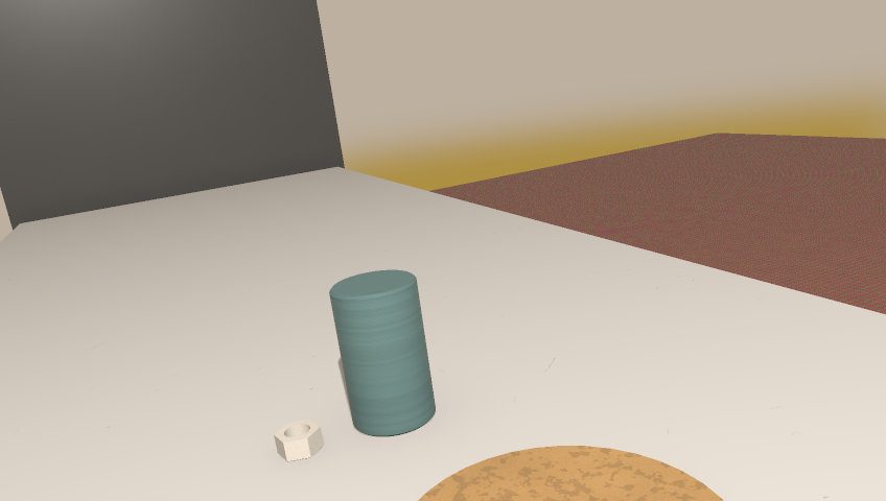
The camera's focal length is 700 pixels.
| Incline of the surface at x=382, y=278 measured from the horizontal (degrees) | 0 |
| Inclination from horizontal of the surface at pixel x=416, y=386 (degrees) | 90 |
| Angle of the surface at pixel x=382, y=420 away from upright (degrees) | 0 |
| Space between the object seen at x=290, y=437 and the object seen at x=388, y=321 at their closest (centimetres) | 1.5 |
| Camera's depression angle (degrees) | 14 |
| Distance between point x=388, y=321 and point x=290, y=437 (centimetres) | 5.9 |
